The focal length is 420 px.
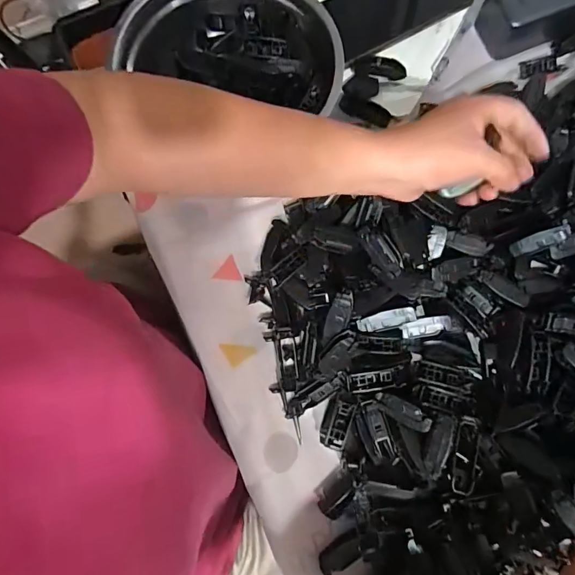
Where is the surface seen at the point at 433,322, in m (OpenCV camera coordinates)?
(0.127, 0.031, 0.353)

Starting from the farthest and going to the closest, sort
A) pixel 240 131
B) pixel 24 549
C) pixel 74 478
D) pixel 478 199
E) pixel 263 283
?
pixel 263 283, pixel 478 199, pixel 240 131, pixel 74 478, pixel 24 549

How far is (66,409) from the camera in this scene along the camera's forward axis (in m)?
0.204

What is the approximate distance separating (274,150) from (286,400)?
21.4cm

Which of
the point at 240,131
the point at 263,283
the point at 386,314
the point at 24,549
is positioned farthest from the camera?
the point at 263,283

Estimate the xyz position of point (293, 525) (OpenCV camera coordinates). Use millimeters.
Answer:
(7, 203, 361)

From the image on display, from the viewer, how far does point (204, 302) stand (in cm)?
39.0

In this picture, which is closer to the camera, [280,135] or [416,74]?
[280,135]

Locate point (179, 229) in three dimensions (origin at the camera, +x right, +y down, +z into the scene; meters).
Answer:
(-0.097, -0.054, 0.403)

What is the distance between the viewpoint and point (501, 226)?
364 mm

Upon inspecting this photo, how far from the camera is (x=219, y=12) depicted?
1.400ft

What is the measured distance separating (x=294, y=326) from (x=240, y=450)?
0.386ft

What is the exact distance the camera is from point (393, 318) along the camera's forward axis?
0.345m

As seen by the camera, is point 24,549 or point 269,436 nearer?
point 24,549

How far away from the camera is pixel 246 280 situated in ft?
1.312

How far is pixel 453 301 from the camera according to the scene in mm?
354

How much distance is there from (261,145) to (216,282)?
0.151 m

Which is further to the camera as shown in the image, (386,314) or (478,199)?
(386,314)

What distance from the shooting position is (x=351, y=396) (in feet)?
1.149

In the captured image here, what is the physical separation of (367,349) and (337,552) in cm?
16.6

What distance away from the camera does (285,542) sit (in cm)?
35.8

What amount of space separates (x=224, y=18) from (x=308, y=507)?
464 millimetres

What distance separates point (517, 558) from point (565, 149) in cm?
34.9
